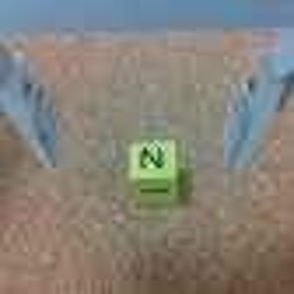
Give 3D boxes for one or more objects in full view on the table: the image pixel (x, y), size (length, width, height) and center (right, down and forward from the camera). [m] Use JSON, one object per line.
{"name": "green letter cube", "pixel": [152, 166], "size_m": [0.036, 0.034, 0.036], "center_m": [0.005, 0.021, 0.280]}

